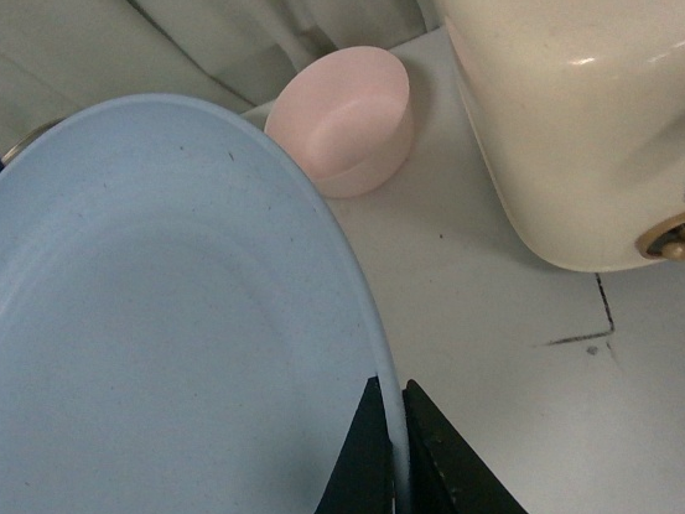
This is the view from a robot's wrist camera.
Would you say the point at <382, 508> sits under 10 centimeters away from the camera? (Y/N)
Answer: Y.
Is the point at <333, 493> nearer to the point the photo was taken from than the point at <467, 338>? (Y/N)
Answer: Y.
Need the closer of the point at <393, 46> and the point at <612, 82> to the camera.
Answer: The point at <612, 82> sits closer.
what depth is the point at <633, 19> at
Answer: The depth is 14.6 centimeters.
